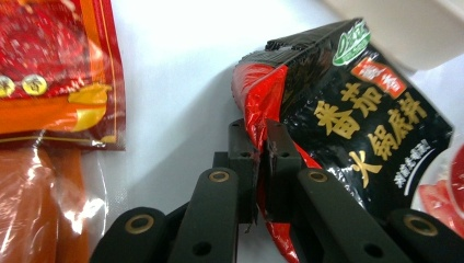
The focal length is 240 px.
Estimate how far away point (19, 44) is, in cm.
10.1
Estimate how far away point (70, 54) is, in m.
0.105
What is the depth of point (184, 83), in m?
0.132
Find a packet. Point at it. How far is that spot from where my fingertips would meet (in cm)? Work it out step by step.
Where the fingertips would meet: pixel (252, 147), depth ~ 11.4 cm
Packet: pixel (320, 83), depth ~ 12.3 cm
Forward = object depth - fingertip depth = 12.3 - 11.4 = 0.9 cm
Right of the fingertips ~ 3.6 cm
Down from the fingertips ~ -3.2 cm
Total distance = sqrt(forward**2 + right**2 + down**2) = sqrt(0.9**2 + 3.6**2 + (-3.2)**2) = 4.9 cm
